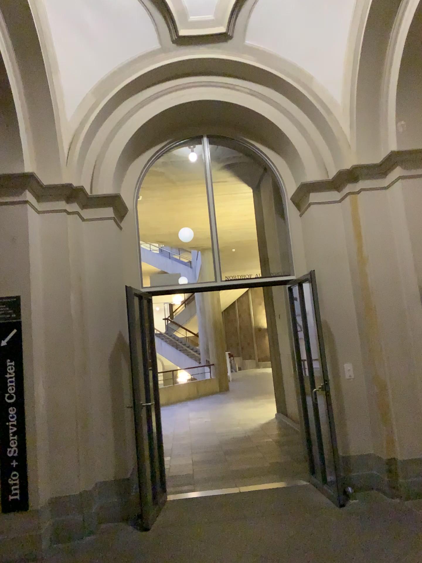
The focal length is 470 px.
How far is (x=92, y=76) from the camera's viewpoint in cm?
453

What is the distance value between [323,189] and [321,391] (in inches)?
80.5

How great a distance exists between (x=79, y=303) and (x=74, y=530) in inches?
76.8

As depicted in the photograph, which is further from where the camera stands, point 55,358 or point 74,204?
point 74,204

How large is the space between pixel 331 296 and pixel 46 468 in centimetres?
311

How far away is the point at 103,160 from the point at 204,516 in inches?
137

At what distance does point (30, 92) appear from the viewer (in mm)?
4109

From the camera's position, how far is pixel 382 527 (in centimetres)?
357

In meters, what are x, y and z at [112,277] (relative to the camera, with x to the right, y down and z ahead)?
(-1.02, 0.02, 4.88)

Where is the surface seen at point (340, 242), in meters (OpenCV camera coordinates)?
(1.34, -0.34, 4.78)

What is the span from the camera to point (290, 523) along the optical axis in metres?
3.79

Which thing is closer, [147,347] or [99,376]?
[99,376]

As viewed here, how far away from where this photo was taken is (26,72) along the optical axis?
4.00 meters

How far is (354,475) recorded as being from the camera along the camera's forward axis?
4.46 meters

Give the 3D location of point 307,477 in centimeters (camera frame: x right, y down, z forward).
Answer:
(100, 206, 477)

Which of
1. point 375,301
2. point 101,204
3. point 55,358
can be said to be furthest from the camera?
point 101,204

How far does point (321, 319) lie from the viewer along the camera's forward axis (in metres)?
4.76

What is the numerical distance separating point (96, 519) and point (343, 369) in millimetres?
2689

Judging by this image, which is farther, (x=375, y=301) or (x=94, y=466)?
(x=375, y=301)

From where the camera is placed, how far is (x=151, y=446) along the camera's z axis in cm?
451

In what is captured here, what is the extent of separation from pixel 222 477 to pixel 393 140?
12.5 ft

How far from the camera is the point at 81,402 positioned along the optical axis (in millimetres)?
4242

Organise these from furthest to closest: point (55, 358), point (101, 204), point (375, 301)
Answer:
point (101, 204) > point (375, 301) > point (55, 358)
